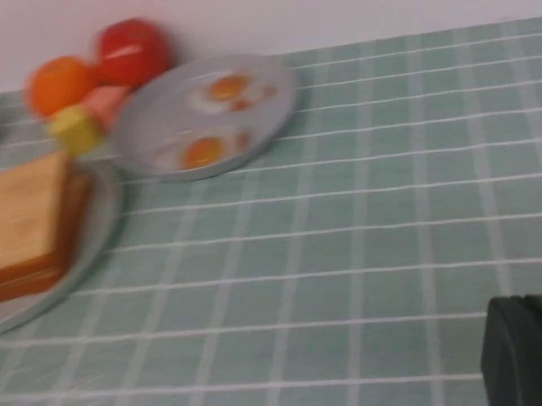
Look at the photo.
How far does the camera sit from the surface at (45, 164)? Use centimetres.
Estimated at 44.7 cm.

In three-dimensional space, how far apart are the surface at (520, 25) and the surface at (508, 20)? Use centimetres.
Roughly 1.7 cm.

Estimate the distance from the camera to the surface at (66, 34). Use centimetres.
The surface at (66, 34) sits about 61.6 cm away.

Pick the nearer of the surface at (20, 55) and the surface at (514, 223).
The surface at (514, 223), it seems.

